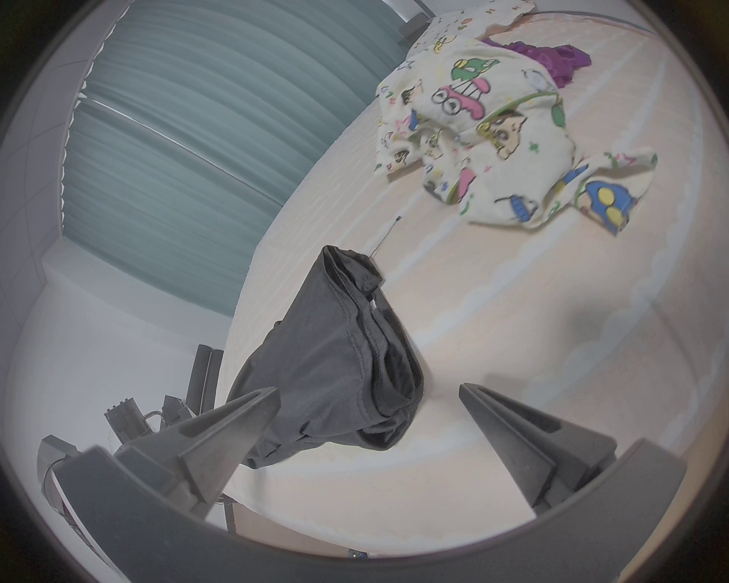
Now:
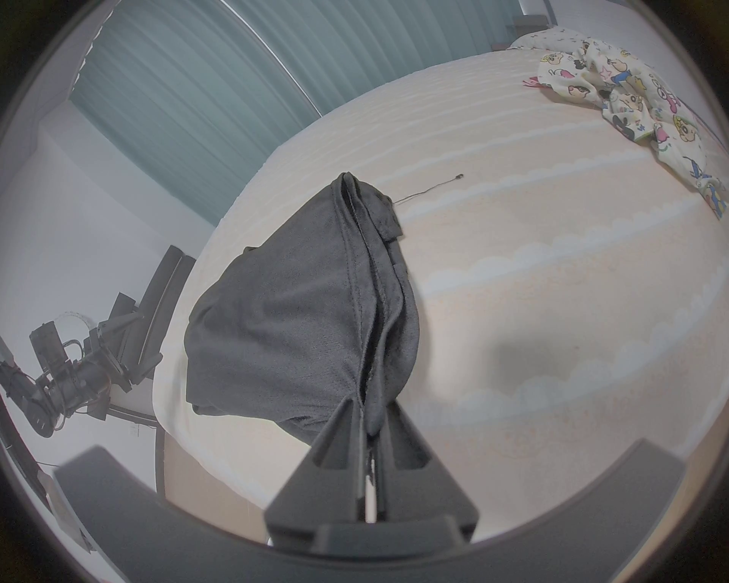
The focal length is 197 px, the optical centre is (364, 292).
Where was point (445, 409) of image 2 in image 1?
[289, 463]
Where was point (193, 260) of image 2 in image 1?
[221, 351]
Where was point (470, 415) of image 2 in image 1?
[294, 467]
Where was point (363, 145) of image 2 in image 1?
[283, 281]
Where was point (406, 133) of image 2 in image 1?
[299, 269]
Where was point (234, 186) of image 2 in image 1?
[236, 280]
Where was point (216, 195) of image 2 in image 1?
[224, 291]
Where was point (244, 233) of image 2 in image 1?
[240, 353]
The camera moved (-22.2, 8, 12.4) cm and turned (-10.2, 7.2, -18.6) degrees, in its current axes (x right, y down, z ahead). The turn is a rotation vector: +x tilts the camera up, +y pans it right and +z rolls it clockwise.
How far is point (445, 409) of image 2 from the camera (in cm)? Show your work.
In image 1: (289, 463)
Lens distortion: too large to triangulate
Depth ≈ 8.5 cm
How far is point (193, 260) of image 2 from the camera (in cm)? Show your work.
In image 1: (221, 351)
Lens distortion: too large to triangulate
Depth ≈ 157.6 cm
